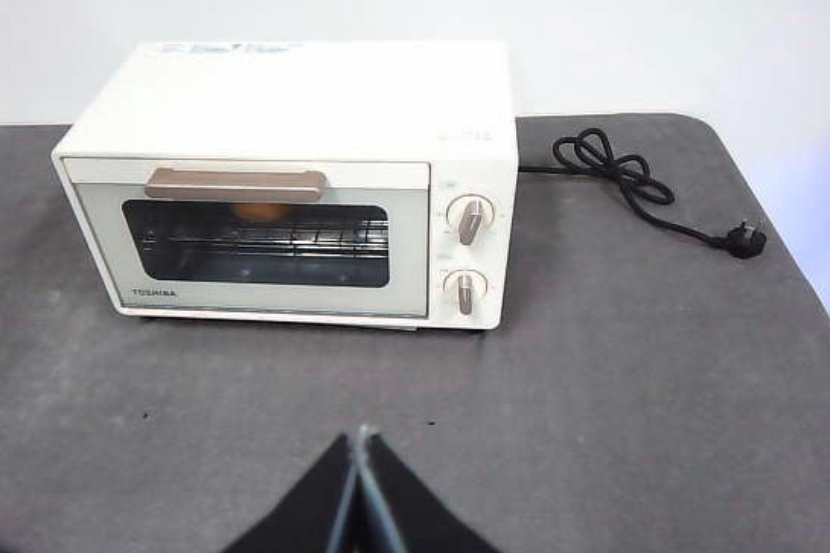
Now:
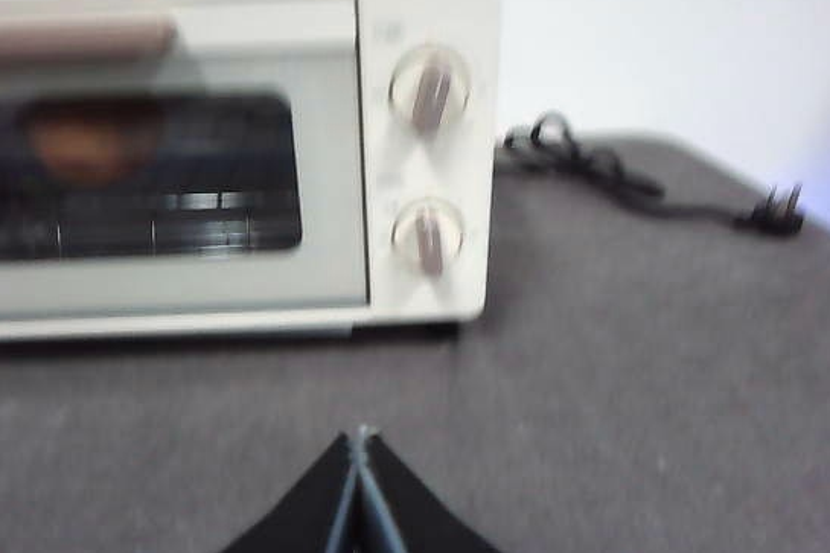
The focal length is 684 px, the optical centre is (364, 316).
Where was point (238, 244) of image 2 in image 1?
[351, 280]
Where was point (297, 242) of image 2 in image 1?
[386, 283]
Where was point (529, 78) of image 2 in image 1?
[590, 70]
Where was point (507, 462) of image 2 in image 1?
[495, 427]
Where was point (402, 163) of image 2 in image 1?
[452, 249]
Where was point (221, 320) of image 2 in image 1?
[337, 318]
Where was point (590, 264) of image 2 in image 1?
[591, 273]
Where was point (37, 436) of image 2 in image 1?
[236, 383]
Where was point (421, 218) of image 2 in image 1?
[461, 279]
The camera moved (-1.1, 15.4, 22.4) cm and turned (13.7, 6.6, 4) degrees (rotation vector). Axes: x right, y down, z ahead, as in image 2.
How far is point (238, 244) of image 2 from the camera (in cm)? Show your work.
In image 1: (351, 280)
Lens distortion: small
With the camera's turn undone = (351, 280) rotated by (-13.7, -6.6, -4) degrees = (274, 449)
Disparity in y = 449 - 244 = 205 px
Pixels from centre = 449 - 316 = 133 px
Depth = (focal length · move down - pixels from centre · move ahead) / disparity = (684 · 15.4 - 133 · 22.4) / 205 = (10533.6 - 2979.2) / 205 = 7554.4 / 205 = 36.9 cm
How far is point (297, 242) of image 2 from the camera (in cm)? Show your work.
In image 1: (386, 283)
Lens distortion: small
With the camera's turn undone = (386, 283) rotated by (-13.7, -6.6, -4) degrees = (310, 450)
Disparity in y = 450 - 242 = 208 px
Pixels from centre = 450 - 316 = 134 px
Depth = (focal length · move down - pixels from centre · move ahead) / disparity = (684 · 15.4 - 134 · 22.4) / 208 = (10533.6 - 3001.6) / 208 = 7532 / 208 = 36.2 cm
